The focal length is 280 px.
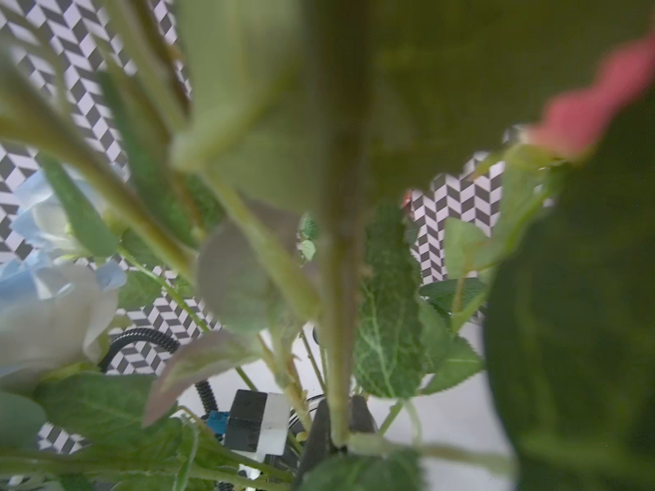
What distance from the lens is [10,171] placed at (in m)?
0.43

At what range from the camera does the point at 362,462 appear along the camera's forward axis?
64mm

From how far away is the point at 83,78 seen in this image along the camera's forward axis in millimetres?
484

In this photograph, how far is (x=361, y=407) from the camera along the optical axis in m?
0.09

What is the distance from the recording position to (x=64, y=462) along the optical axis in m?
0.10

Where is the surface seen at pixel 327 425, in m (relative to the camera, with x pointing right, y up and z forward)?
(0.000, -0.047, 0.077)

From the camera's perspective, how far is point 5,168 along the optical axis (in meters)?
0.43

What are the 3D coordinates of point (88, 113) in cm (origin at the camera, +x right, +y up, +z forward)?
(-44.6, 22.9, 49.5)

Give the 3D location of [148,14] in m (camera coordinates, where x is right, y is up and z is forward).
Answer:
(-0.039, 0.047, 0.059)

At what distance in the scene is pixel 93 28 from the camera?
48.5 centimetres

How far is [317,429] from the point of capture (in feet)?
0.25

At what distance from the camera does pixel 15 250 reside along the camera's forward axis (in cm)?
44.3
